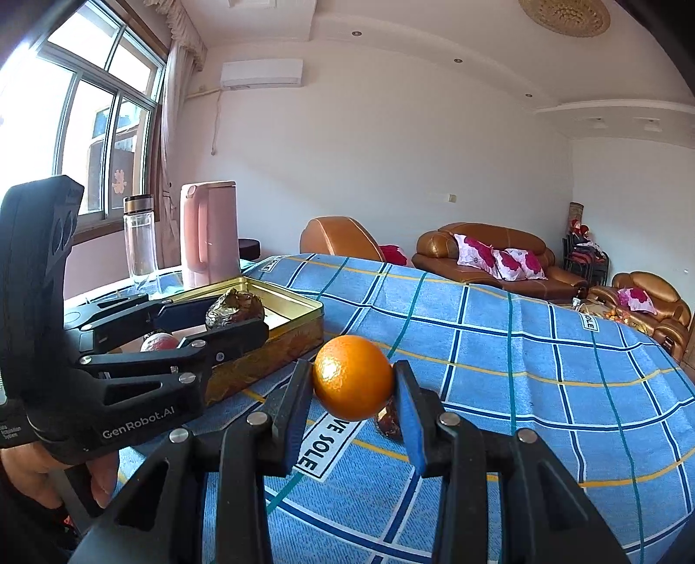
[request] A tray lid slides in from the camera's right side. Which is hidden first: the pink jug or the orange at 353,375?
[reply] the orange
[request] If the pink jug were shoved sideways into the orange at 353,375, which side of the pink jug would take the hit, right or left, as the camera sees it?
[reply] right
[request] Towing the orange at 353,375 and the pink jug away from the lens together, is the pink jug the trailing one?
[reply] no
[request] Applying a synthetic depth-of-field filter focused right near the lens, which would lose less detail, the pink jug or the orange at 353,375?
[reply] the orange
